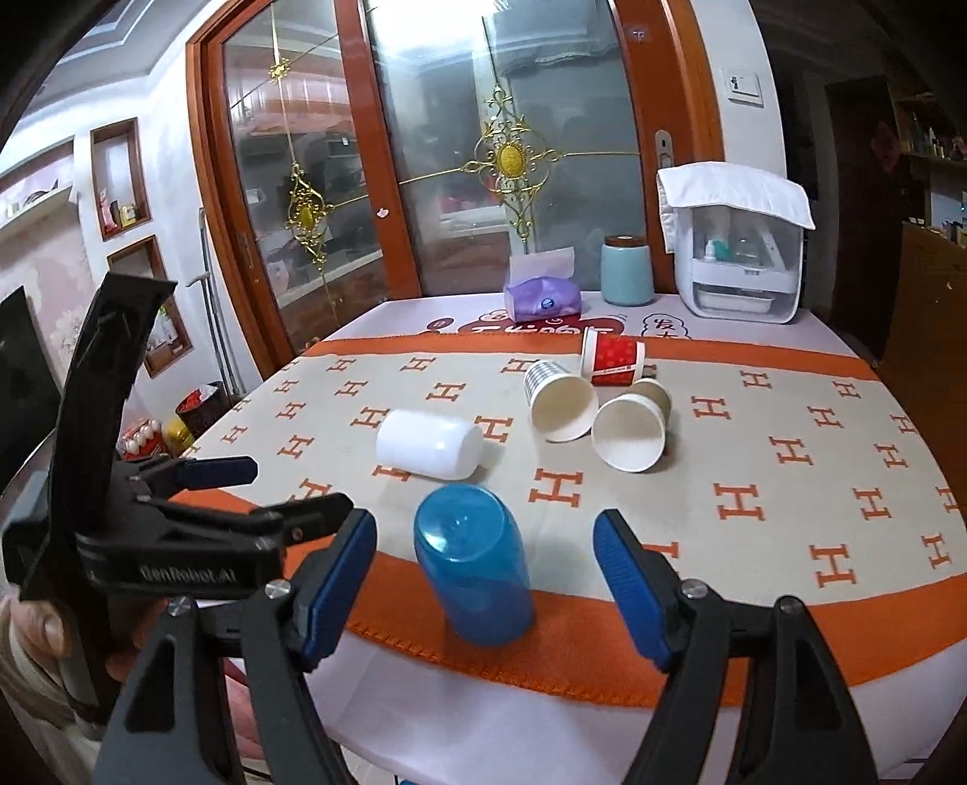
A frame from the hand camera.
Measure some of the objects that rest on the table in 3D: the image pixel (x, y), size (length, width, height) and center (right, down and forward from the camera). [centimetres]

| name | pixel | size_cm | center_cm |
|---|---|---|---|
| blue plastic cup | [468, 545] | [6.2, 5.3, 10.0] | [-0.2, 11.4, 20.5] |

